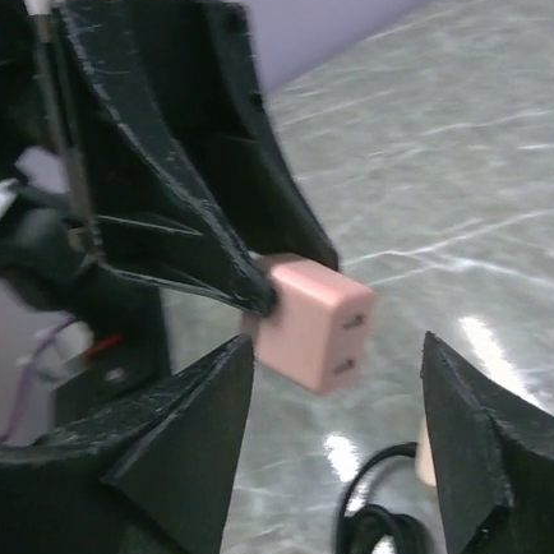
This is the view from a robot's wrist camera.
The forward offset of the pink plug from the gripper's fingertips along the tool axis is 15 millimetres.
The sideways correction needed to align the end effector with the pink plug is 9 millimetres to the left.
